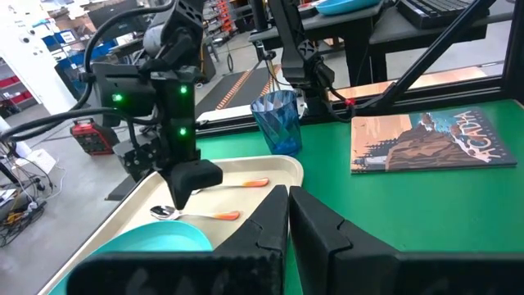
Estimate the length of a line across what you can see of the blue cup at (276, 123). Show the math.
True span ≈ 7.5 cm
Edge pixels: (259, 126), (298, 121)
Span in the image = √((298 − 259)² + (126 − 121)²) = 39 px
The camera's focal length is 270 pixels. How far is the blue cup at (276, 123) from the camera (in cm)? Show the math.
Depth = focal length × true span ÷ span in the image = 270 × 7.5 ÷ 39 = 51.9 cm
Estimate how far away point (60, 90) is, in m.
5.000
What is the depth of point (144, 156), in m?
0.354
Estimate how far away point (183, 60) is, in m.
0.353
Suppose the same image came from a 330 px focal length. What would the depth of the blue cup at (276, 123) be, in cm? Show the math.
Depth = focal length × true span ÷ span in the image = 330 × 7.5 ÷ 39 = 63.5 cm
